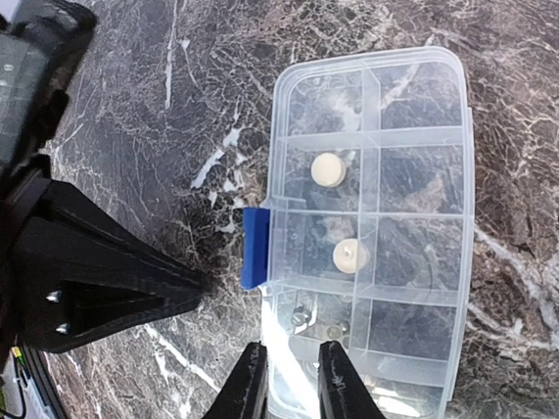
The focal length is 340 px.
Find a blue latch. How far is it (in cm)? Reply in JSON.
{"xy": [256, 218], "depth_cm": 10.9}
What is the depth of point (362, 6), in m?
0.13
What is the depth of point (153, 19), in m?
0.21
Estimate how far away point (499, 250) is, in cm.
9.3
